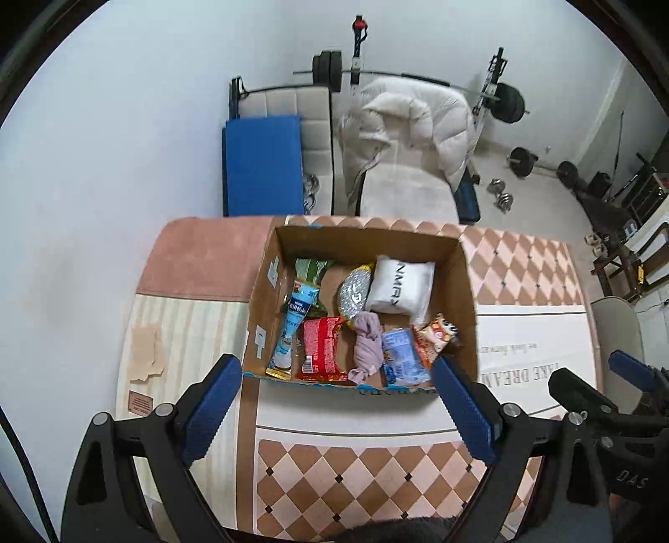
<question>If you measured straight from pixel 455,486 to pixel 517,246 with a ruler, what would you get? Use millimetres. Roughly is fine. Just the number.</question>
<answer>580</answer>
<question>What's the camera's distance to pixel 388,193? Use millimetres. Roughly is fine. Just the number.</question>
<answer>1022</answer>
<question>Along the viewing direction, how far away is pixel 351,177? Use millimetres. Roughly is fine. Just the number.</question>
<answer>1169</answer>
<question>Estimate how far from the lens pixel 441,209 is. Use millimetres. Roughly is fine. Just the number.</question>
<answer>988</answer>
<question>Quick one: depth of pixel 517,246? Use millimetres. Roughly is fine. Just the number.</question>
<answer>546</answer>
